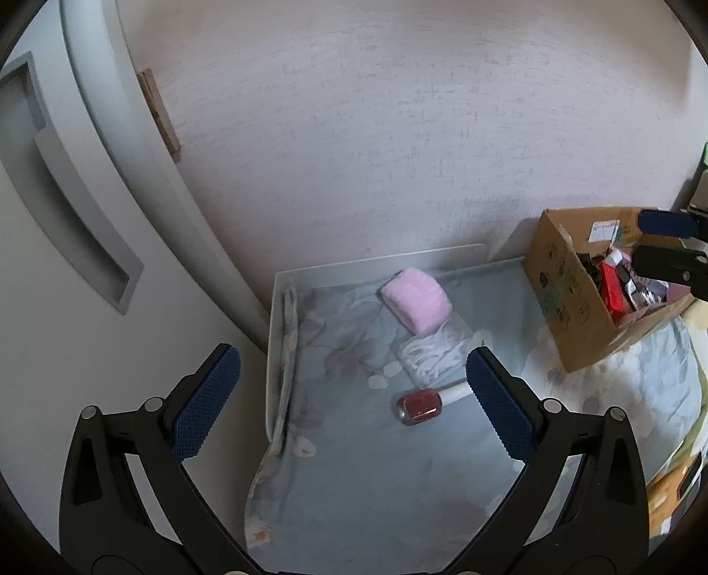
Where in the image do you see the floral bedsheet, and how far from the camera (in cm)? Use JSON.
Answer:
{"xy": [376, 478], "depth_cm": 20.1}

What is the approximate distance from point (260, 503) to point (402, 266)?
0.318 meters

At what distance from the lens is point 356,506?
18.6 cm

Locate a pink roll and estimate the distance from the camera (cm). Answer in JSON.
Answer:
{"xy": [416, 299], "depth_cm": 28.9}

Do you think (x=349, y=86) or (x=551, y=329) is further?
(x=551, y=329)

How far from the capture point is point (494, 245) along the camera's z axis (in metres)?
0.303

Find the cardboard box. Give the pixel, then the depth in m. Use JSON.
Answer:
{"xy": [571, 305], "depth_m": 0.220}

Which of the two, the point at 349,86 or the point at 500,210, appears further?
the point at 500,210

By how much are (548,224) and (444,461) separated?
27.8 cm

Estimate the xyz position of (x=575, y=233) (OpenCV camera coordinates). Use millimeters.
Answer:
(278, -72, 236)

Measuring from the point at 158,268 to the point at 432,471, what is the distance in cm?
31.2

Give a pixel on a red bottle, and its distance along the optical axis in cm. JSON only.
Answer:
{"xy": [419, 406], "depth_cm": 23.2}

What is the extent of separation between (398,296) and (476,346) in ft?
0.343

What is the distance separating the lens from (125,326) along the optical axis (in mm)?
160

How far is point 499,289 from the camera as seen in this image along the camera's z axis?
12.01 inches

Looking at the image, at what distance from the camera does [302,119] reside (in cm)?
21.6

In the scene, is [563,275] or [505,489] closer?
[505,489]

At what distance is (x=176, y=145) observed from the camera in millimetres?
197

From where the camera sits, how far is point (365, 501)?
18.8 cm

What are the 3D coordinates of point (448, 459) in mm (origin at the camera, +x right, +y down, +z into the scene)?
(93, 155, 202)

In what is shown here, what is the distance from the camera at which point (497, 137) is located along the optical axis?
0.653 ft
